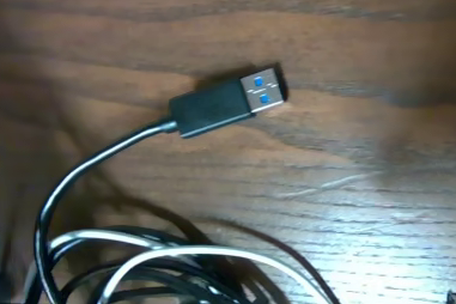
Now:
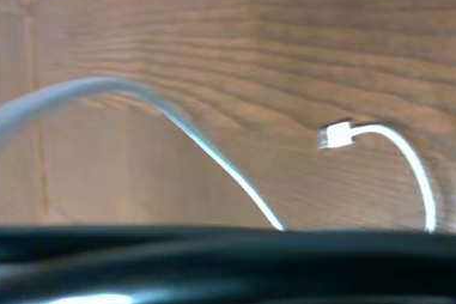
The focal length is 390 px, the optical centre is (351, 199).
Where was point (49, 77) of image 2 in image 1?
out of view
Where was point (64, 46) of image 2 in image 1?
out of view
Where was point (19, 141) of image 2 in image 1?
out of view
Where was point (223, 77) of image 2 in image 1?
out of view
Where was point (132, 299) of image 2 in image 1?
moved
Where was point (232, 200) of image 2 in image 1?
out of view
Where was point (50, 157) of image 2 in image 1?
out of view
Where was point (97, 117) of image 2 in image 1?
out of view
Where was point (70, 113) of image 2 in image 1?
out of view
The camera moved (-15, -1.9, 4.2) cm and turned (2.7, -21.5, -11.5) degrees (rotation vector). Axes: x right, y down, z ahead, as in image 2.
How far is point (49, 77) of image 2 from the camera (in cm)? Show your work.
Match in image 1: out of view, so can't triangulate
Depth by eye ≈ 60.7 cm
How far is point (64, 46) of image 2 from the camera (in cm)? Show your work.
Match in image 1: out of view, so can't triangulate
Depth by eye ≈ 55.2 cm
